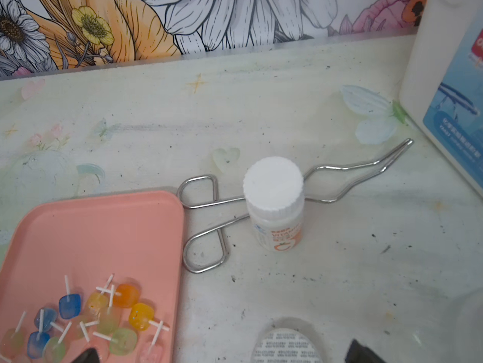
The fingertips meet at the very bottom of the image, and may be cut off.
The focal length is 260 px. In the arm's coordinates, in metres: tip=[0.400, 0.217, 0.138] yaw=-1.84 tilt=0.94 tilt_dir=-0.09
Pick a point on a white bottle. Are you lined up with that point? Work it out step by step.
White bottle: pixel (272, 178)
Spot straight below the gripper: (265, 352)
Error right in the picture ≈ 0.019 m
Error up in the picture ≈ 0.102 m
Picture right, in the arm's axes = (cos(yaw), sin(yaw)) = (cos(-1.84), sin(-1.84)) = (-0.266, -0.964)
Picture up, in the arm's axes = (-sin(yaw), cos(yaw)) = (0.964, -0.266)
Move = error right * picture right + error up * picture up = 0.019 * (-0.266, -0.964) + 0.102 * (0.964, -0.266) = (0.093, -0.045) m
Goal = tip + move = (0.400, 0.217) + (0.093, -0.045) = (0.493, 0.172) m
Distance to move = sqrt(0.093^2 + (-0.045)^2) = 0.103 m
Lined up (within 0.02 m)? 0.103 >= 0.02, so no
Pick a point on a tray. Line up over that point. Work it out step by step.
Tray: pixel (95, 237)
Spot straight below the gripper: (265, 352)
Error right in the picture ≈ -0.188 m
Error up in the picture ≈ 0.107 m
Picture right, in the arm's axes = (cos(yaw), sin(yaw)) = (cos(-1.84), sin(-1.84)) = (-0.266, -0.964)
Picture up, in the arm's axes = (-sin(yaw), cos(yaw)) = (0.964, -0.266)
Move = error right * picture right + error up * picture up = -0.188 * (-0.266, -0.964) + 0.107 * (0.964, -0.266) = (0.153, 0.153) m
Goal = tip + move = (0.400, 0.217) + (0.153, 0.153) = (0.553, 0.370) m
Distance to move = sqrt(0.153^2 + 0.153^2) = 0.216 m
Lined up to begin with (within 0.02 m)? 0.216 >= 0.02, so no
